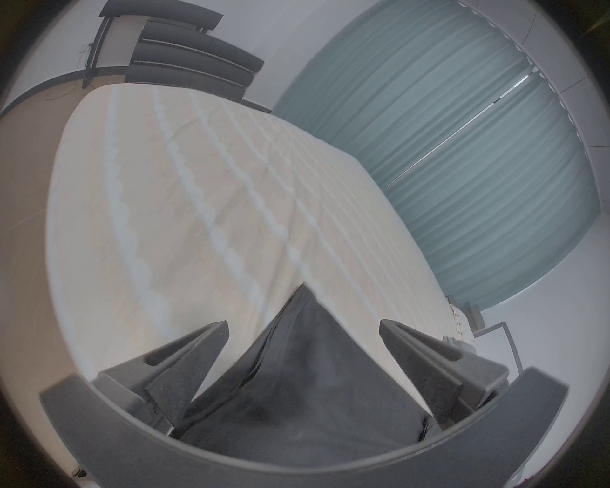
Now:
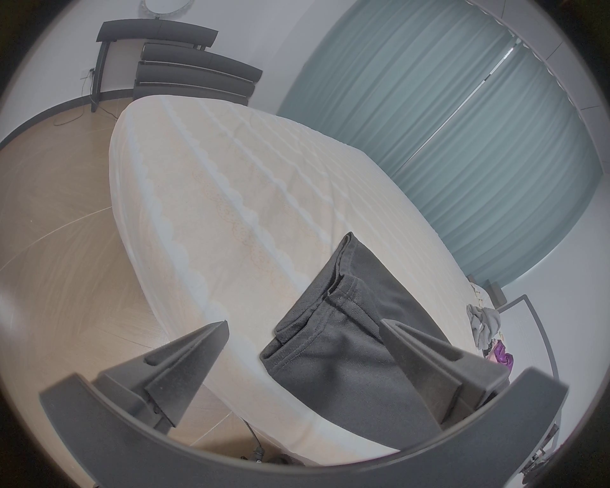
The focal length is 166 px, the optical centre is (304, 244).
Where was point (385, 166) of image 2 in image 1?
[378, 176]
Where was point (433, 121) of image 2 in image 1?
[434, 135]
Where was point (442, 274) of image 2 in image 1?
[422, 307]
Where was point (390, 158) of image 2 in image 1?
[384, 168]
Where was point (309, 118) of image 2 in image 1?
[306, 117]
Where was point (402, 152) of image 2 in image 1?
[397, 164]
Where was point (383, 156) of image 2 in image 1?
[376, 165]
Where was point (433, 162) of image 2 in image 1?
[427, 177]
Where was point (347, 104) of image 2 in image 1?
[346, 107]
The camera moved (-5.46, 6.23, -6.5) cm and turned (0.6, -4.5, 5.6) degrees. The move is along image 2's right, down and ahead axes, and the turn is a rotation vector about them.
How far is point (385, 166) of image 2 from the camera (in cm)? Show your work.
Same point in image 1: (378, 176)
Lens distortion: too large to triangulate
Depth ≈ 144.7 cm
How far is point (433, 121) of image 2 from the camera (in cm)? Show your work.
Same point in image 1: (434, 135)
Lens distortion: too large to triangulate
Depth ≈ 103.2 cm
